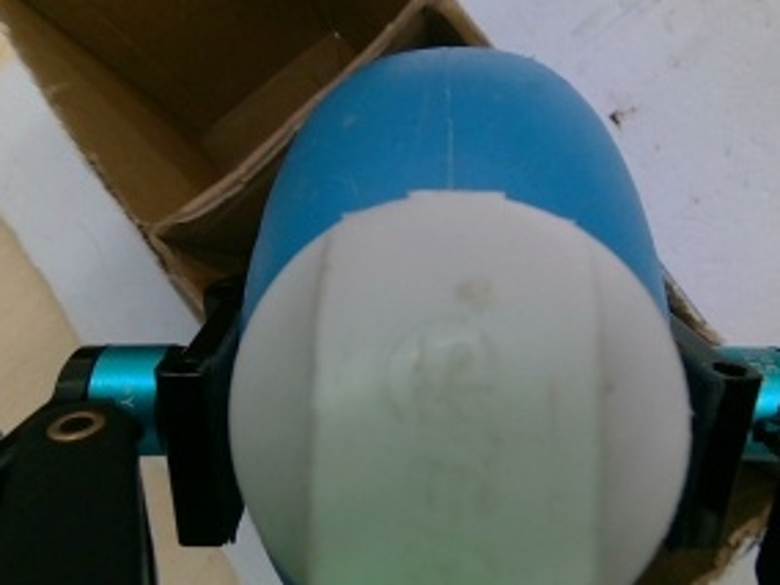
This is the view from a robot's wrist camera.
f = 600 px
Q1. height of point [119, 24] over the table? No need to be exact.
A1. ~12 cm

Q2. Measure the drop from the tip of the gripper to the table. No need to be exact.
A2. ~20 cm

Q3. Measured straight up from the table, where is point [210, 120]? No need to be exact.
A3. ~2 cm

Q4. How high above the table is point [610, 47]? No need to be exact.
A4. ~0 cm

